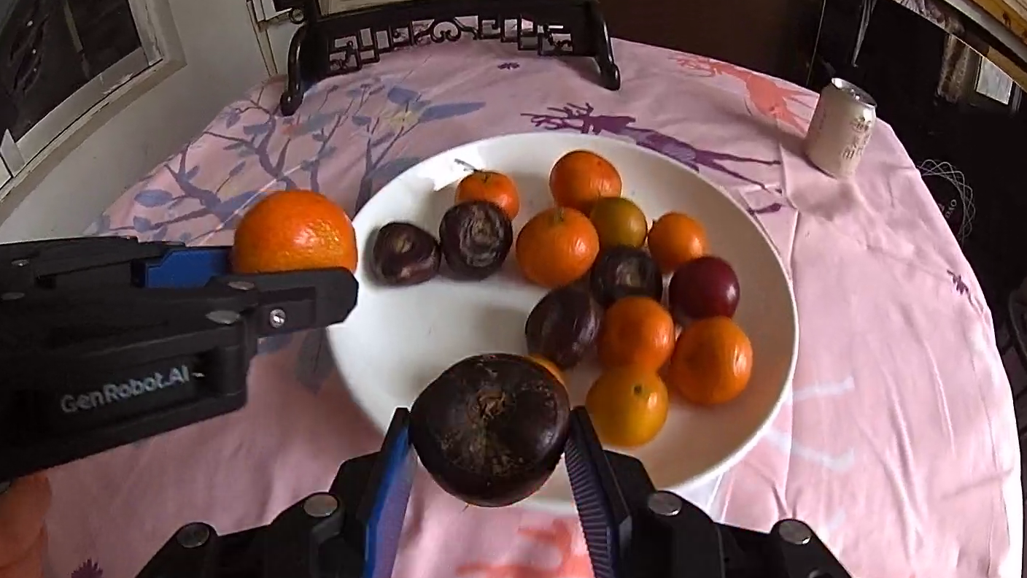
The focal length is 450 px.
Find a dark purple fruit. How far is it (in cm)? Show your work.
Pixel: (490, 428)
Edge pixels: (434, 479), (555, 375)
Size in pixels = √((555 − 434)² + (479 − 375)²) = 160 px
Physical size ≈ 4.1 cm
Depth = focal length × physical size ÷ size in pixels = 450 × 4.1 ÷ 160 = 11.5 cm
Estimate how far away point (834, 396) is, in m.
0.200
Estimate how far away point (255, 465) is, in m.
0.198
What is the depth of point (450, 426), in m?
0.108
